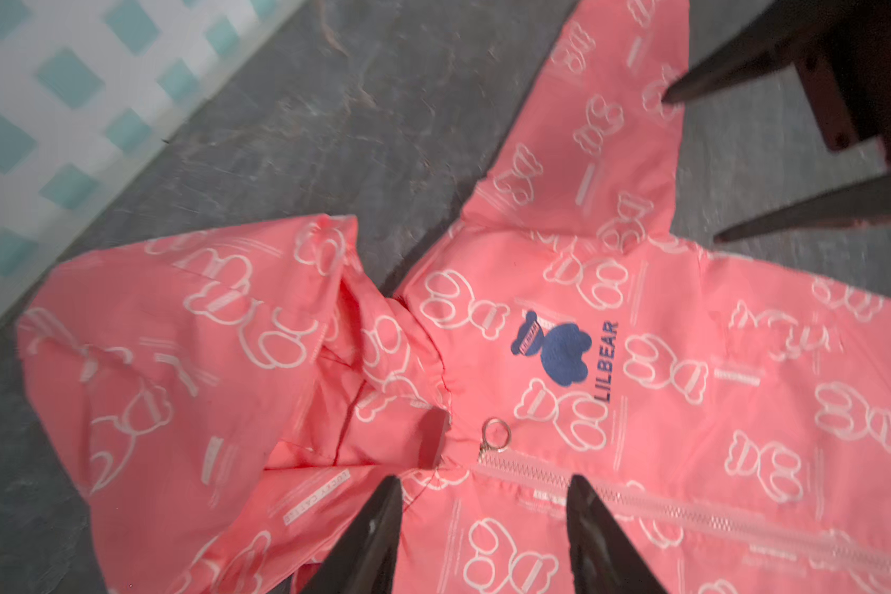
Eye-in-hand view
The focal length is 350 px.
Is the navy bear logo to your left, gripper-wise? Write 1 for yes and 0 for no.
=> 0
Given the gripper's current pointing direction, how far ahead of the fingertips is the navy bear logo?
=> Approximately 17 cm.
